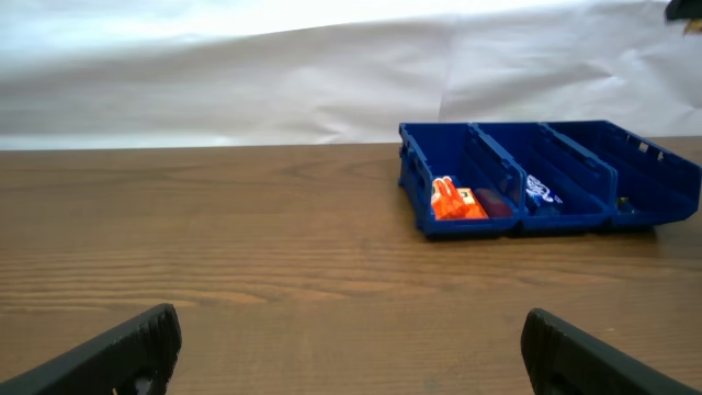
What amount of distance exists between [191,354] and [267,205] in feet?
0.689

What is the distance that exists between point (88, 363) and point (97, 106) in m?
0.611

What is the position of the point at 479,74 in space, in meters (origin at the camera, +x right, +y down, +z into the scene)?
(0.214, -0.194, 0.553)

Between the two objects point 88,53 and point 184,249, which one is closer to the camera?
point 184,249

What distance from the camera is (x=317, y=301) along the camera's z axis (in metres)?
0.320

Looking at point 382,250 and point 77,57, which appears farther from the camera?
point 77,57

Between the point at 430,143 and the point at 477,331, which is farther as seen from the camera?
the point at 430,143

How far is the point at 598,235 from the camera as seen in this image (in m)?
0.403

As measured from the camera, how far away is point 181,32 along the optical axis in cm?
50.1

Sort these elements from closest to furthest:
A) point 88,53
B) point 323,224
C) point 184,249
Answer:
point 184,249, point 323,224, point 88,53

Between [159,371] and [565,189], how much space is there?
45.7cm

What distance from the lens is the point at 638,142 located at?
425 millimetres

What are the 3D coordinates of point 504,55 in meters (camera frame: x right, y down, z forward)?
(0.246, -0.219, 0.540)

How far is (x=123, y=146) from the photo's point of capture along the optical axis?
0.585 m

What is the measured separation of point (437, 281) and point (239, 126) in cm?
40.0

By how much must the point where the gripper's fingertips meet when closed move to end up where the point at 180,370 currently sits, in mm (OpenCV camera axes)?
(-121, 92, 166)

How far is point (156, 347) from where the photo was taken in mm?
90

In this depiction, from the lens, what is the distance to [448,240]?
0.393 meters

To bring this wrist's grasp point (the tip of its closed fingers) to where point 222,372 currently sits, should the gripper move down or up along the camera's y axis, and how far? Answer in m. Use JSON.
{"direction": "down", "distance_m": 0.093}

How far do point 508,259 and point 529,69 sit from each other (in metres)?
0.347

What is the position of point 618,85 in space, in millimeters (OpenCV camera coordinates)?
(456, -188, 584)

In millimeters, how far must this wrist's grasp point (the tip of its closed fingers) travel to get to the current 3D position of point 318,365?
194

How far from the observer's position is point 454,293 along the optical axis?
0.329m

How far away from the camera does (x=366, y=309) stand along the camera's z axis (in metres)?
0.312

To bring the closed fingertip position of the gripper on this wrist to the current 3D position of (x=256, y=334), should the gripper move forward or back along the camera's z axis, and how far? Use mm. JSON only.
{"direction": "forward", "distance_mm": 193}

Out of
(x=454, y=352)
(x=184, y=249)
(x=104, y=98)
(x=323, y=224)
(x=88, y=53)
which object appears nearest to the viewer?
(x=454, y=352)

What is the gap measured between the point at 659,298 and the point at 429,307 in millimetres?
215
